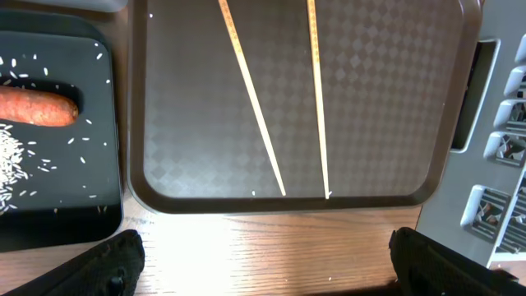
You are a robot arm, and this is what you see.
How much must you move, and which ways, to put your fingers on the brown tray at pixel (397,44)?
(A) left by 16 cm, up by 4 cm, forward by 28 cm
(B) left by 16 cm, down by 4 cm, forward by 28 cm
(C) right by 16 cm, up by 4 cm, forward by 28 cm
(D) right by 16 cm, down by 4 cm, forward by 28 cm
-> C
